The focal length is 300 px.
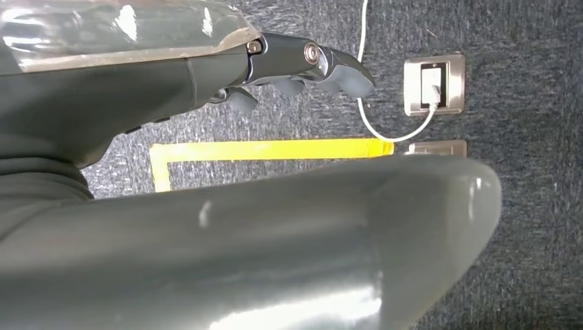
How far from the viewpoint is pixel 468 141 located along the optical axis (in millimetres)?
702

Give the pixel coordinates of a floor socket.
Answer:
(453,84)

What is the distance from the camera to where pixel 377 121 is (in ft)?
2.342

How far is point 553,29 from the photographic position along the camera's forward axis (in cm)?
64.1

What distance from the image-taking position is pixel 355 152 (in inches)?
28.06

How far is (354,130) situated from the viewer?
71.4 cm
